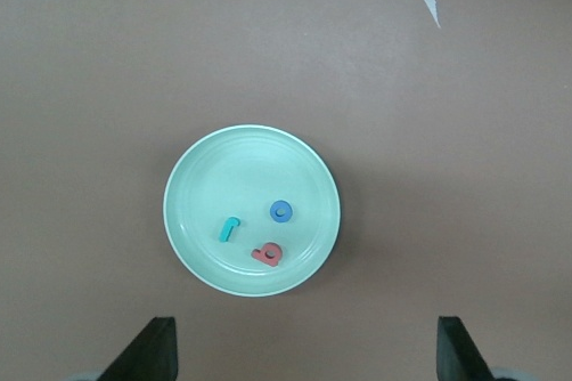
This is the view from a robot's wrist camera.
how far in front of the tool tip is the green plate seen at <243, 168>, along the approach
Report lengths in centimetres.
That'd be 34.6 cm.
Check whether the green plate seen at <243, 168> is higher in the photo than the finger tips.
Yes.
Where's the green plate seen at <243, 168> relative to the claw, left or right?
Left, that's it.
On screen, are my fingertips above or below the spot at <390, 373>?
In the image, the fingertips are above the spot at <390, 373>.
